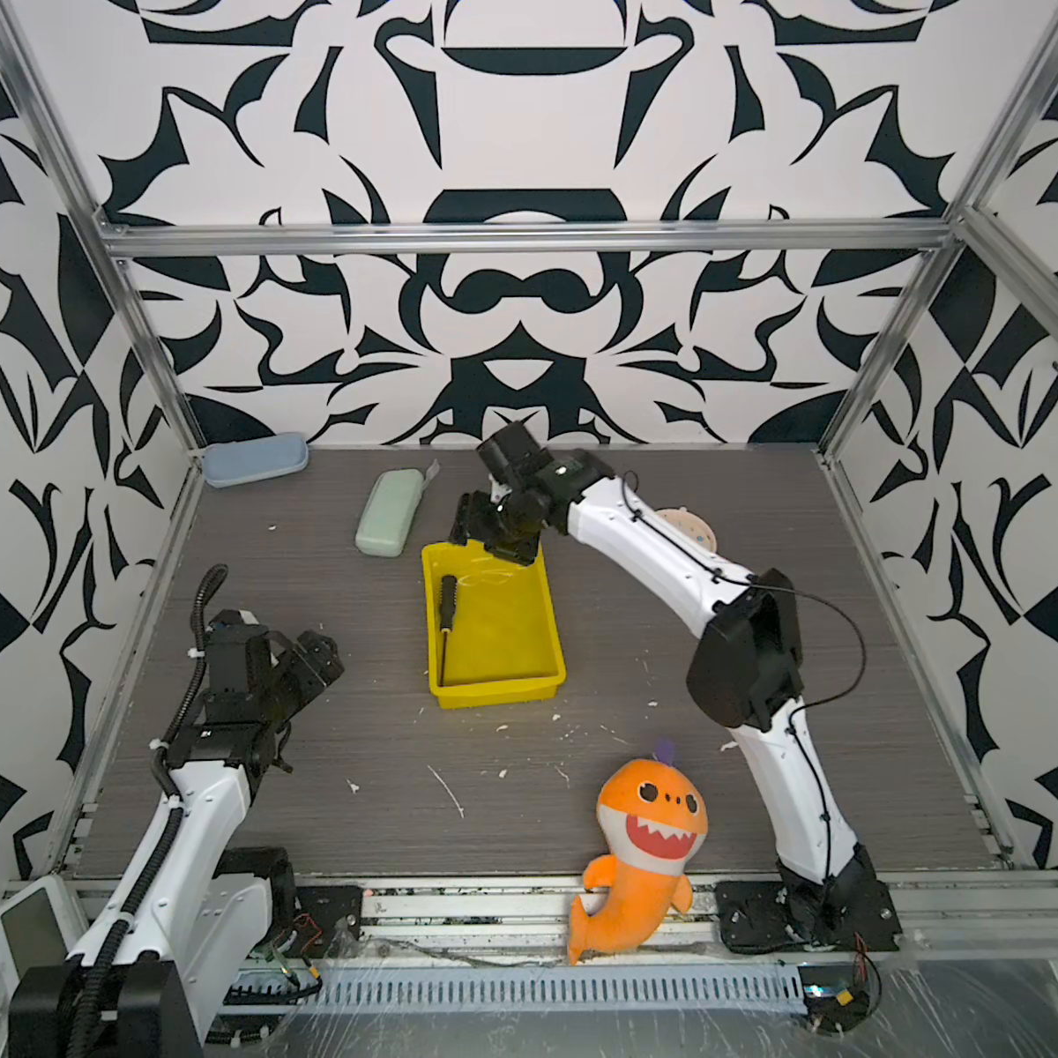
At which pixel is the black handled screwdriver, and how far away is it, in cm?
(449, 581), 102.8 cm
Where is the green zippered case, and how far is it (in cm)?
(387, 520), 108.5 cm
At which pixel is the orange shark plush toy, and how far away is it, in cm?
(650, 808), 75.2 cm
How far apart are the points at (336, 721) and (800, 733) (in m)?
0.583
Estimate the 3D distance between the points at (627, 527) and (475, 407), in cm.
63.9
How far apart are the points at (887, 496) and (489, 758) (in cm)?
80.7
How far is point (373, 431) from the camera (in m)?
1.258
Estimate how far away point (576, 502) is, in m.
0.661
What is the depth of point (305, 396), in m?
1.191
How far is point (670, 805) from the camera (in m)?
0.751
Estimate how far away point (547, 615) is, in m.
0.934
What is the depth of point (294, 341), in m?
1.114
